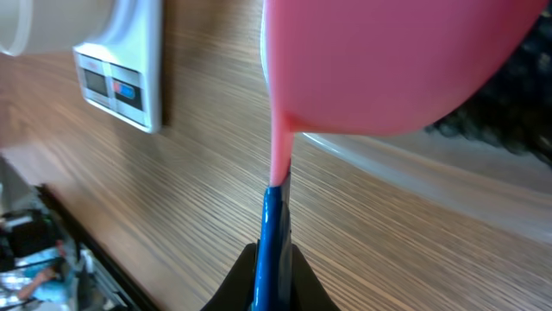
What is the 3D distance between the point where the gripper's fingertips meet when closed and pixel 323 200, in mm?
106

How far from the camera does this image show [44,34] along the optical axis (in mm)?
201

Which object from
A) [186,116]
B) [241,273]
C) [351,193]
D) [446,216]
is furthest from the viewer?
[186,116]

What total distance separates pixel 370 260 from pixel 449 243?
49 mm

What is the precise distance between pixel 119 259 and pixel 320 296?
474mm

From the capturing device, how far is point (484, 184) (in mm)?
137

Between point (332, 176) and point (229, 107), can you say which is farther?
point (229, 107)

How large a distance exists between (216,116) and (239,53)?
0.188 ft

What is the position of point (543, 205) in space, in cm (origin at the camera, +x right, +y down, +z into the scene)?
(12.3, 2.3, 12.6)

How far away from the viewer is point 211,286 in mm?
298

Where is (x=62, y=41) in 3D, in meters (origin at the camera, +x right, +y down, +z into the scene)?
(-0.166, -0.090, 0.218)

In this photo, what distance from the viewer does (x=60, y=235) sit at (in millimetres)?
508

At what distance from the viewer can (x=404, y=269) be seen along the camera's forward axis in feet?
0.56

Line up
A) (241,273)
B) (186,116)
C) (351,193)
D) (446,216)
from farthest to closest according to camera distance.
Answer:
(186,116) > (351,193) > (446,216) > (241,273)

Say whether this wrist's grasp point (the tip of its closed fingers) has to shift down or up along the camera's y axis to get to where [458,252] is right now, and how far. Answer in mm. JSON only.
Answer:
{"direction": "down", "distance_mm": 18}

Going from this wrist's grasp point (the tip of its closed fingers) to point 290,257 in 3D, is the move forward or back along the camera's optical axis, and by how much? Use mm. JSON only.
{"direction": "back", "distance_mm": 19}

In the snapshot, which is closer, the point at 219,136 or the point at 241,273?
the point at 241,273

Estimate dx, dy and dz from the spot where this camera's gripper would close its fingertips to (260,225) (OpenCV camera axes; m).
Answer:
(-0.011, 0.024, 0.142)

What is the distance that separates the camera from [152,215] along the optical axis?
1.135 feet

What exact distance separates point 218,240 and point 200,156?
0.08 metres

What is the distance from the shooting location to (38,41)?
204 mm

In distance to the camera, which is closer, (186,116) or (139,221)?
(186,116)

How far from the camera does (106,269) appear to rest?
43.1 cm

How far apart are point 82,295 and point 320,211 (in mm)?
500

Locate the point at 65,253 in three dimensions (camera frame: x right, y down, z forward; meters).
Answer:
(-0.372, 0.177, 0.497)

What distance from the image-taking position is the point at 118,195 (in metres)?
0.39

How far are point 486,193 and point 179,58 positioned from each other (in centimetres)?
25.1
